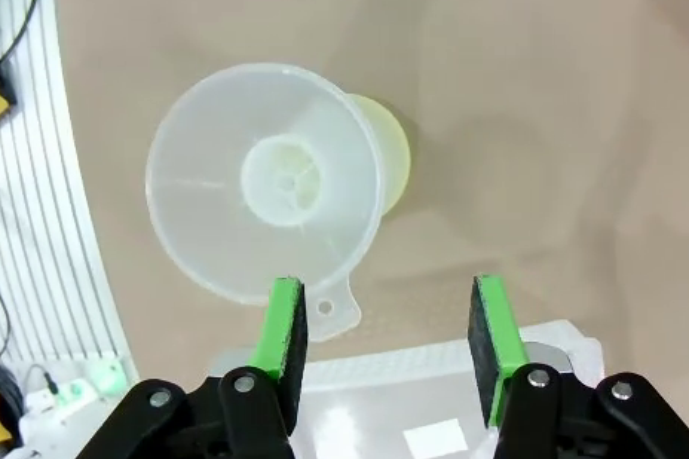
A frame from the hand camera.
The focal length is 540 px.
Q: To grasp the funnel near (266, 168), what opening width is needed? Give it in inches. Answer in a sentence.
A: The true width of the funnel near (266, 168) is 3.9in.
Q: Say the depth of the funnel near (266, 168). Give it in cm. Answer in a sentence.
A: In this image, the depth of the funnel near (266, 168) is roughly 27.0cm.
